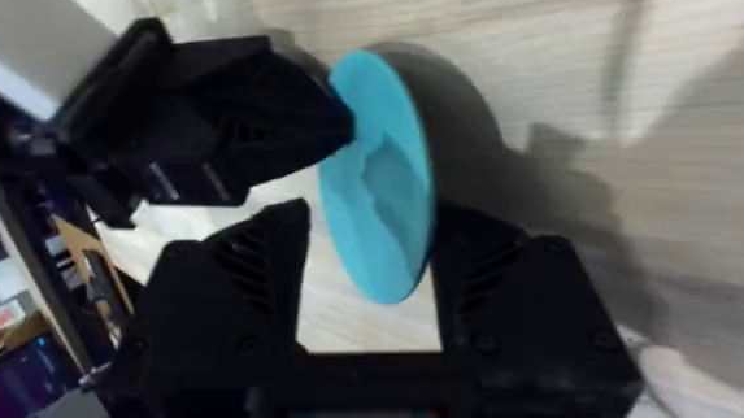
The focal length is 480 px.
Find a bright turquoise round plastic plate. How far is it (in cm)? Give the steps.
Position in the image: (375, 175)
Edge pixels: (360, 52), (391, 302)
Apparent size = sqrt((391 - 360)^2 + (302 - 52)^2) = 252 px
Real size ≈ 10.6 cm
Depth = focal length * real size / apparent size = 480 * 10.6 / 252 = 20.2 cm
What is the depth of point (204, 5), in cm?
30.7
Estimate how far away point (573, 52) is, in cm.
15.8
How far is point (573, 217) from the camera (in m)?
0.182
